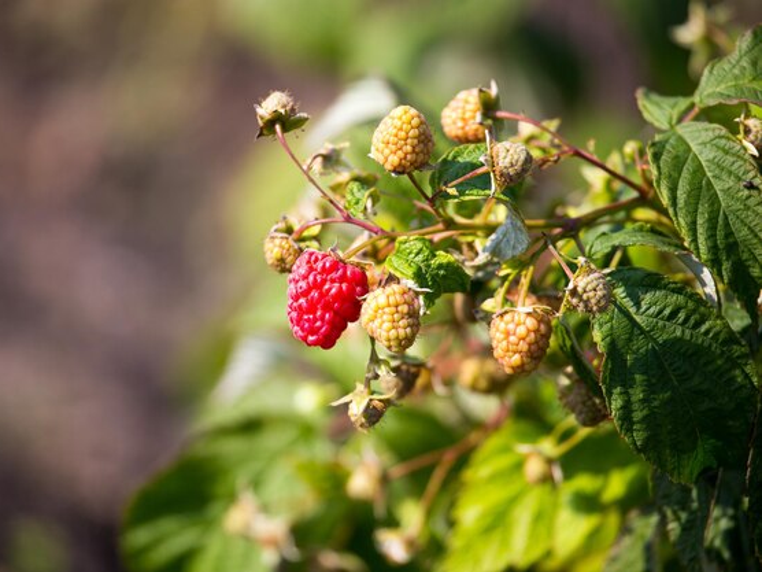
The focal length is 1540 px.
1. distance the dried flower bud at (278, 114) and point (657, 431)
Round it.
about 0.12 m
2. How far does the dried flower bud at (278, 114) lie from the point of view of this shot? Round it.
about 0.38 m
3. If you stretched a string from the yellow-green berry at (403, 141) straight to point (621, 277), how long would it be? Round it.
about 0.06 m
4. Tell me if point (685, 432) is nearer to the camera than 0.28 m.
no
5. I want to know how far the plant stem at (574, 150) is from the green leaf at (674, 375). Round it.
about 0.06 m
6. Between point (483, 491) and the red raspberry at (324, 298), what's the distance? Round it.
about 0.11 m
7. Tell me the distance from the viewpoint to the green leaf at (674, 375). Round it.
about 0.35 m
